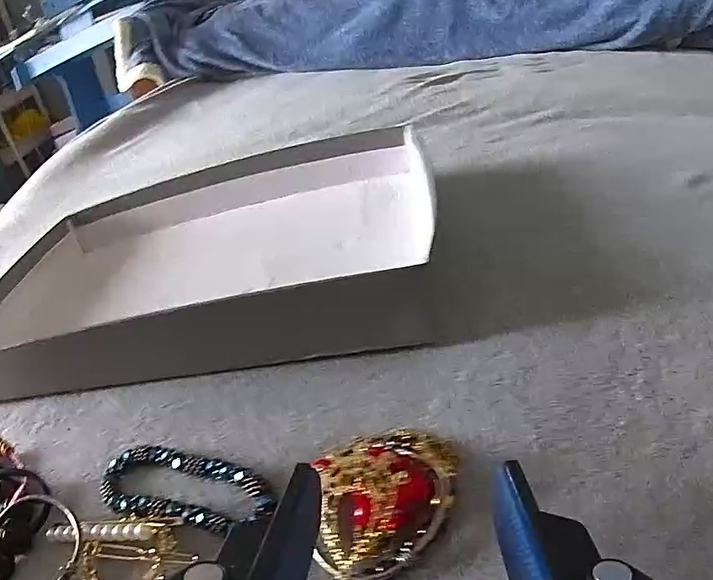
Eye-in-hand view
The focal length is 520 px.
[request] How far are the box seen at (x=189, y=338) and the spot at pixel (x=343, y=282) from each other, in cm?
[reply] 7.1 centimetres
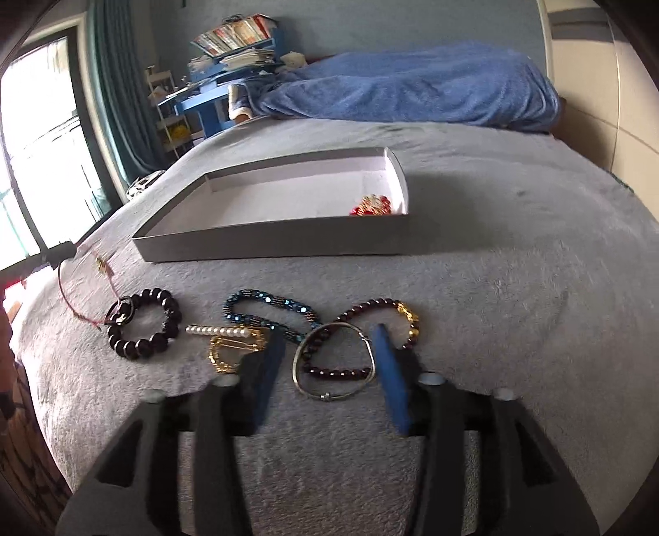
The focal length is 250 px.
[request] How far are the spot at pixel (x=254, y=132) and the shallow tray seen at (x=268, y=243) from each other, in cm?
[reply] 77.0 centimetres
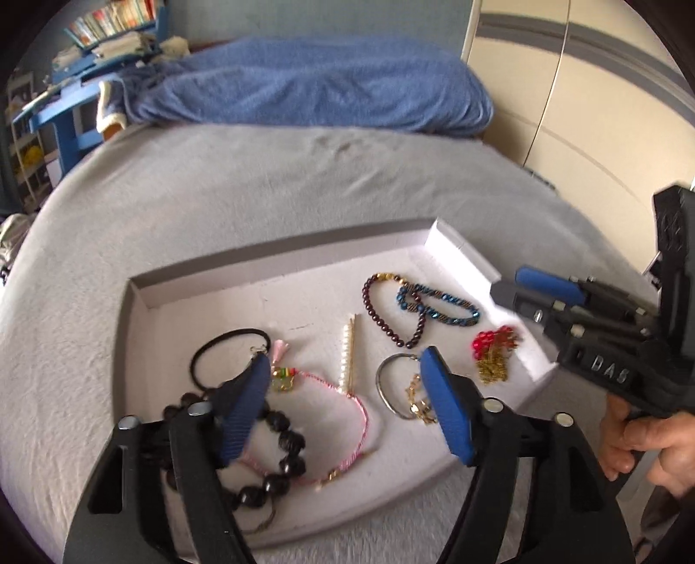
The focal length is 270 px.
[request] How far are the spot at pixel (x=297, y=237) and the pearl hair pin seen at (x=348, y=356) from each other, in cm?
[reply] 9.9 centimetres
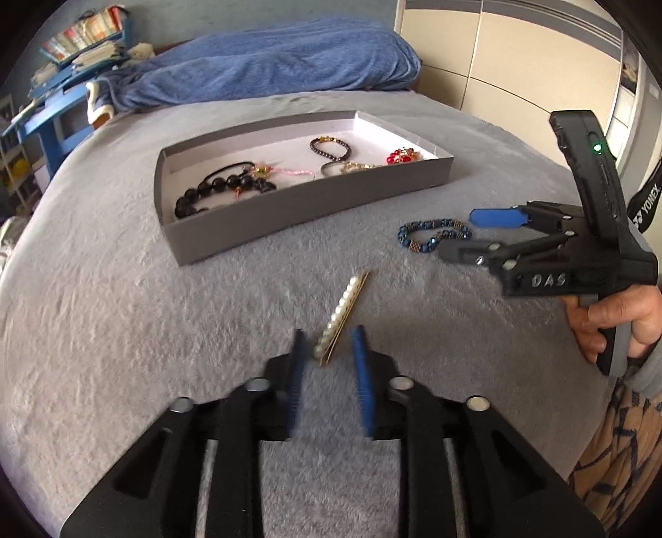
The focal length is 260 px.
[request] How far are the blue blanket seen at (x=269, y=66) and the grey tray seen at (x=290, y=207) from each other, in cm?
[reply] 90.8 centimetres
